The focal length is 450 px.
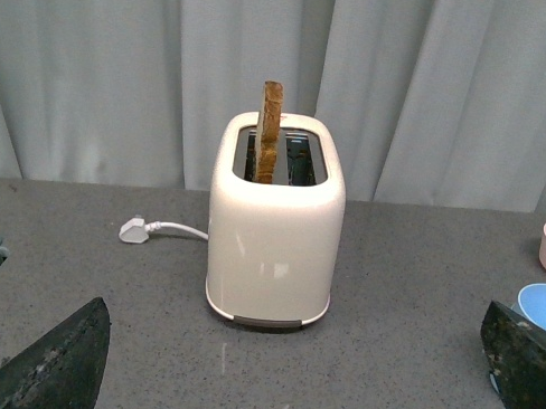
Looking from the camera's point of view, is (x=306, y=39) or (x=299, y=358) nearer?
(x=299, y=358)

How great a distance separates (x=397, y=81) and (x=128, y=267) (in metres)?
0.443

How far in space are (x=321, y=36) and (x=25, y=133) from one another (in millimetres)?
476

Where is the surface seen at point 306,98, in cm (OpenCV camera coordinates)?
(4.7, -15.2, 66.0)

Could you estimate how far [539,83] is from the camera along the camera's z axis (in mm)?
633

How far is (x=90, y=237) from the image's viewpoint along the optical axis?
1.927 feet

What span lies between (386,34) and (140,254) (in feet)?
1.417

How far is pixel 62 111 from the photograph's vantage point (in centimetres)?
66.8

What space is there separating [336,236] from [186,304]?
0.188m

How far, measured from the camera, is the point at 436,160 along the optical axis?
684mm

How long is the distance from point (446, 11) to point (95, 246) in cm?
53.2

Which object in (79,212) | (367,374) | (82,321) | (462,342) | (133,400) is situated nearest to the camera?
(82,321)

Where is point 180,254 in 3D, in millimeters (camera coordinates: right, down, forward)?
(-119, 64, 568)

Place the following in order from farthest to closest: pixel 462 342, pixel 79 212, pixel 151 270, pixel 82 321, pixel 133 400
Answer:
pixel 79 212, pixel 151 270, pixel 462 342, pixel 133 400, pixel 82 321

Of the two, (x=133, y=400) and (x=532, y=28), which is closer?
(x=133, y=400)

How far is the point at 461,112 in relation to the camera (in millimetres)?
644

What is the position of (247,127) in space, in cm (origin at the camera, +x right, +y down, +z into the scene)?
(-2.9, -8.6, 51.3)

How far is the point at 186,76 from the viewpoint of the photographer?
2.068ft

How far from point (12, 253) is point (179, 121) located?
29.9 cm

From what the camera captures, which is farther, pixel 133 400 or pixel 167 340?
pixel 167 340

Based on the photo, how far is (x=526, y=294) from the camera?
1.443ft

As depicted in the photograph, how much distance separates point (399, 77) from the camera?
63.8 centimetres

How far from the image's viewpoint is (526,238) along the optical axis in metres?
0.669
